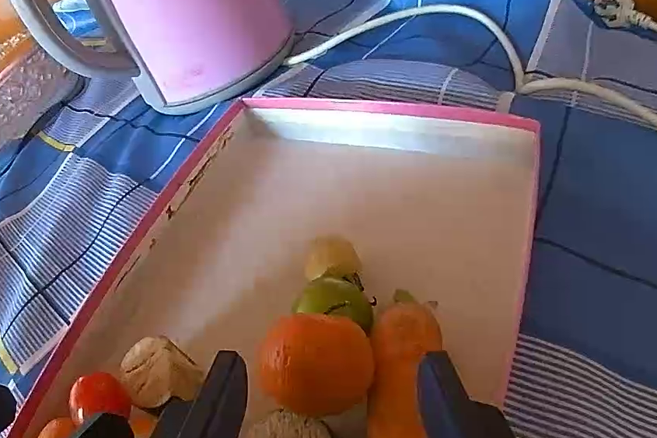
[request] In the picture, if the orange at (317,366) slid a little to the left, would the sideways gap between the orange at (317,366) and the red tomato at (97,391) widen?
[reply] no
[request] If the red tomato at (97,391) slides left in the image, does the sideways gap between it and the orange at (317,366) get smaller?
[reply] no
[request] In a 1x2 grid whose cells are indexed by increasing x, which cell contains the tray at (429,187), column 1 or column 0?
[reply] column 1
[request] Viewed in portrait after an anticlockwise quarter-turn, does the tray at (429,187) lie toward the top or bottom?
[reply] top
